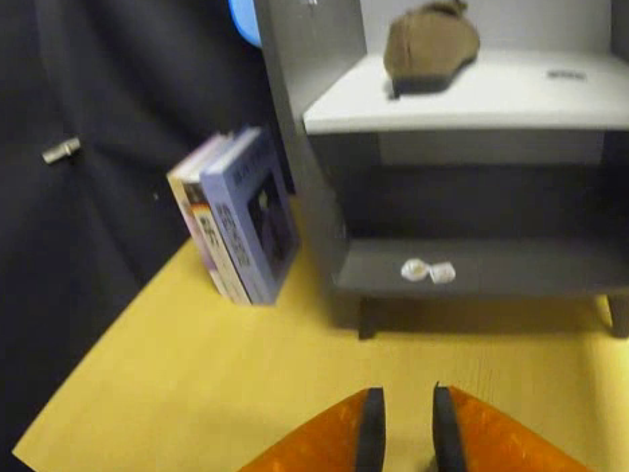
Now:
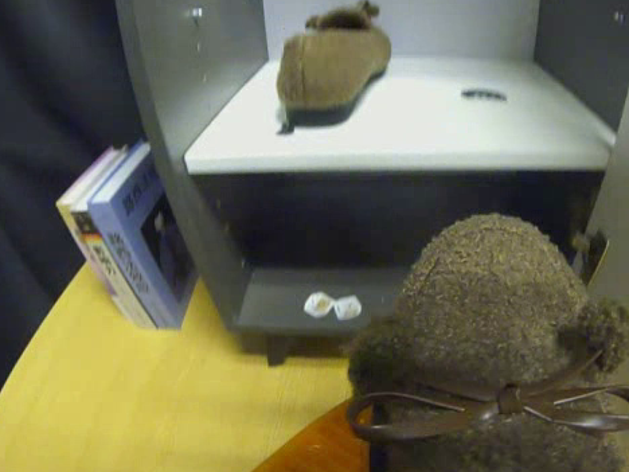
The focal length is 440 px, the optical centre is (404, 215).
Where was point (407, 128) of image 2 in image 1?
[503, 97]
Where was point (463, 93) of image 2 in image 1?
[548, 73]
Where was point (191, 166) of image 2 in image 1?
[310, 126]
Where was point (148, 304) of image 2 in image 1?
[246, 278]
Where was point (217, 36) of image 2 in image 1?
[327, 25]
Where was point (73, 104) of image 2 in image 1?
[175, 101]
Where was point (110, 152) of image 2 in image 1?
[216, 138]
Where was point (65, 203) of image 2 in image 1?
[176, 176]
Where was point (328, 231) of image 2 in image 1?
[425, 210]
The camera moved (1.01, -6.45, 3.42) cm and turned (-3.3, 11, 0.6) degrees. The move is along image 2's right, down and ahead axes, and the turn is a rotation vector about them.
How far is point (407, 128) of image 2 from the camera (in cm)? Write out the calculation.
In image 1: (503, 97)
Lens distortion: too large to triangulate
Estimated depth: about 33.7 cm
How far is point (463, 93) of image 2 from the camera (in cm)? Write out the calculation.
In image 1: (548, 73)
Lens distortion: too large to triangulate
Estimated depth: about 40.3 cm
